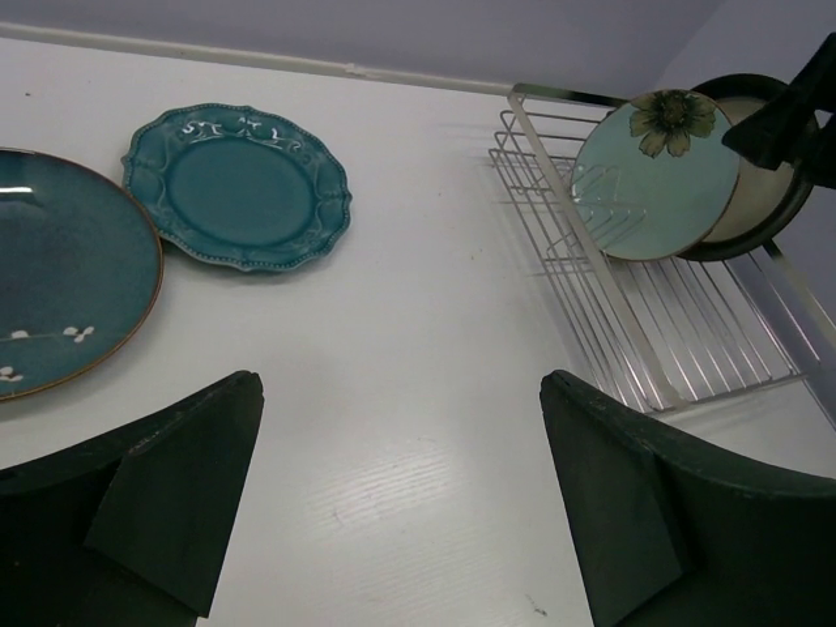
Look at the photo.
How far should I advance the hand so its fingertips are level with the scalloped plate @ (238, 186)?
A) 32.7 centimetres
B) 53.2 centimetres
A
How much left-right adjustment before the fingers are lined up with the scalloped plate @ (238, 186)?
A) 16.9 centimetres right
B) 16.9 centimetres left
B
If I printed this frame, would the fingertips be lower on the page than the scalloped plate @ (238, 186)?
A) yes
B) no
A
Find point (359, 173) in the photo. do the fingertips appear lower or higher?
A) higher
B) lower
B
